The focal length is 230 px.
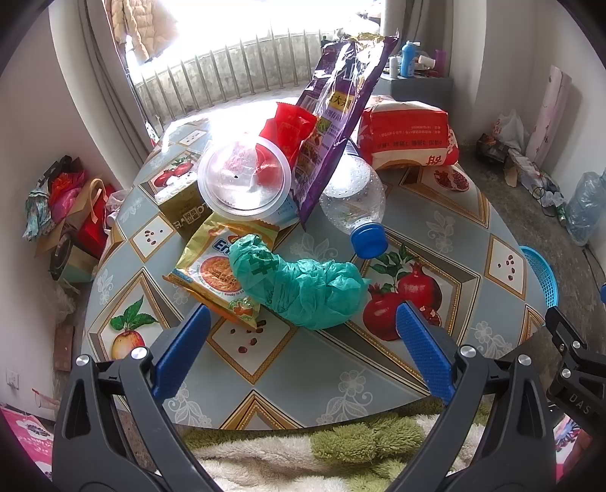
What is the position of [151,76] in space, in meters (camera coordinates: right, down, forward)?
(-1.514, -1.629, 1.473)

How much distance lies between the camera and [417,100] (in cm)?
93.4

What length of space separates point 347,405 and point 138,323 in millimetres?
232

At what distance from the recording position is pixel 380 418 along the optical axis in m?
0.138

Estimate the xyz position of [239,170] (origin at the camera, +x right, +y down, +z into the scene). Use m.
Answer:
(-0.078, -0.086, 0.264)

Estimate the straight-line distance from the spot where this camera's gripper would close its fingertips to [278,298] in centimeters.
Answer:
4.0

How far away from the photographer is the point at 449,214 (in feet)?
0.811

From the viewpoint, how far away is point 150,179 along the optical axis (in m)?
0.375

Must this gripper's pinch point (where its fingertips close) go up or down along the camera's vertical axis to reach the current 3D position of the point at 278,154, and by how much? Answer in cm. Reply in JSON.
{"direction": "up", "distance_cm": 11.0}

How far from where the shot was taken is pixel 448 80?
0.907 meters

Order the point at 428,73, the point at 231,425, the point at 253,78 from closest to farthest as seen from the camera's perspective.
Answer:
the point at 231,425 < the point at 428,73 < the point at 253,78

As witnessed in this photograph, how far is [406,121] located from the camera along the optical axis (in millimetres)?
240

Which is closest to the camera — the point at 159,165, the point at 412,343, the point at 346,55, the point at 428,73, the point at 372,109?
the point at 412,343

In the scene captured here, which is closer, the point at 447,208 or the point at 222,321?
the point at 222,321

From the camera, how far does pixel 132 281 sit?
23.7cm

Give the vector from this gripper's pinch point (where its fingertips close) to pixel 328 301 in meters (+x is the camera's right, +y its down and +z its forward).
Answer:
(0.017, 0.010, 0.035)

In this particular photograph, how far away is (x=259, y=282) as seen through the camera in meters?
0.163

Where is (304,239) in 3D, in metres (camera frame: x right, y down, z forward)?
(0.000, -0.002, 0.250)

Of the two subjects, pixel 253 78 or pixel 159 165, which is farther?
pixel 253 78

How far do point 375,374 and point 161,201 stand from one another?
0.260 metres

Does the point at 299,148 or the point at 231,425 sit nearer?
the point at 231,425

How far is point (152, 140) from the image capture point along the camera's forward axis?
109.7 centimetres

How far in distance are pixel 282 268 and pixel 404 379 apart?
136mm

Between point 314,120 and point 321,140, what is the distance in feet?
0.123

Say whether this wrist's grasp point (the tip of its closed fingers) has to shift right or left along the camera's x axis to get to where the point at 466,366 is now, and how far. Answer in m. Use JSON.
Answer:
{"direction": "right", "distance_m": 0.055}

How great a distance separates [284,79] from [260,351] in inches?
96.26

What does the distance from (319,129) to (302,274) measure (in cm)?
15.9
